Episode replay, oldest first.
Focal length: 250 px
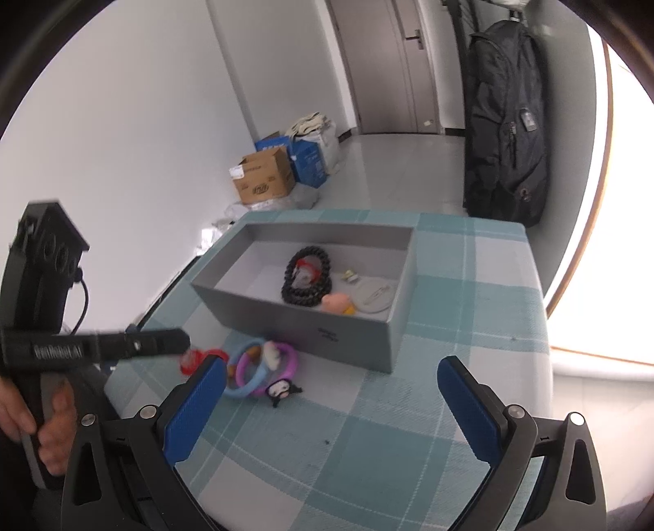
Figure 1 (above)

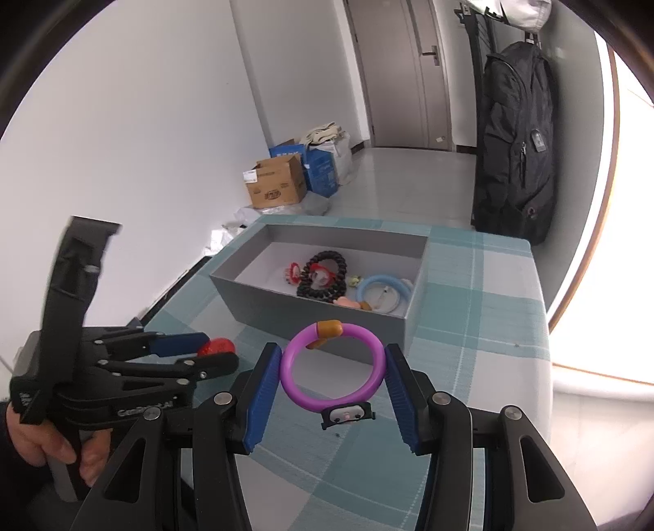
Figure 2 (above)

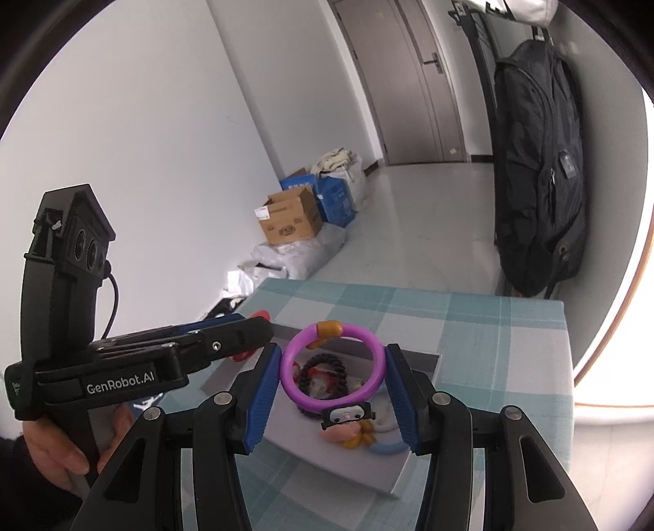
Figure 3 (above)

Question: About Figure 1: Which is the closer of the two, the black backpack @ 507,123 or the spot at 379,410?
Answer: The spot at 379,410

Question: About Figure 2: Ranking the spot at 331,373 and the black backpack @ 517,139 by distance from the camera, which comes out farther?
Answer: The black backpack @ 517,139

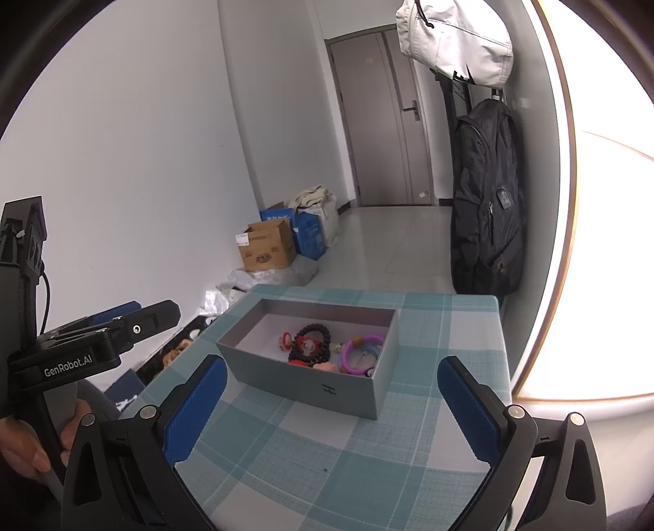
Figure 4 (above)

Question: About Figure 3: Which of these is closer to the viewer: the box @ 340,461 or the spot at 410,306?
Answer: The box @ 340,461

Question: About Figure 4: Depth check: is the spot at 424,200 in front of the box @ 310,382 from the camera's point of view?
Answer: No

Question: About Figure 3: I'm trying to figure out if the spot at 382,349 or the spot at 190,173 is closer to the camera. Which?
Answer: The spot at 382,349

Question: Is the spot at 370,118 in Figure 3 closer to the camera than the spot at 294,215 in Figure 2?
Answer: No

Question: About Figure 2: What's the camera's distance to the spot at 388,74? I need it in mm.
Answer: 1712 millimetres

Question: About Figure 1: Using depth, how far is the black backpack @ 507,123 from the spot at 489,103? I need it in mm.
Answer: 42 millimetres

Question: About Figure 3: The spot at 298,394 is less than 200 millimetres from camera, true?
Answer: Yes

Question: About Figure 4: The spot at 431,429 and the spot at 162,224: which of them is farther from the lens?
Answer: The spot at 162,224

